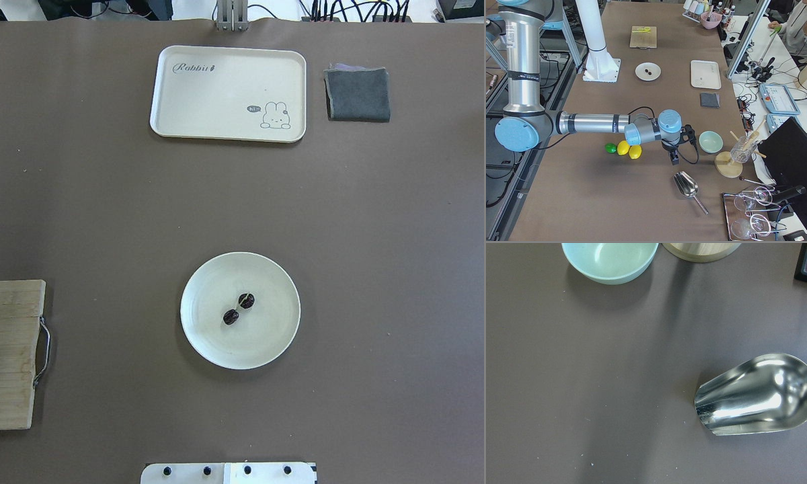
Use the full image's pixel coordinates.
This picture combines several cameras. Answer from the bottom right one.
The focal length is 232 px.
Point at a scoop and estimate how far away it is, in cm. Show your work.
Position in the image: (751, 396)
Edges: (748, 360), (754, 433)
Size in pixels = √((754 - 748)² + (433 - 360)²) = 73 px
True size ≈ 9.4 cm
Distance = focal length · true size / size in pixels = 232 · 9.4 / 73 = 29.9 cm
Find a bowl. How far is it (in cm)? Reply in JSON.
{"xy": [609, 258], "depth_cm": 35.9}
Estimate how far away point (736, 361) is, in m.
0.335
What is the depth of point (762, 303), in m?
0.344
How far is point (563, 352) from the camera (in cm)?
35.0
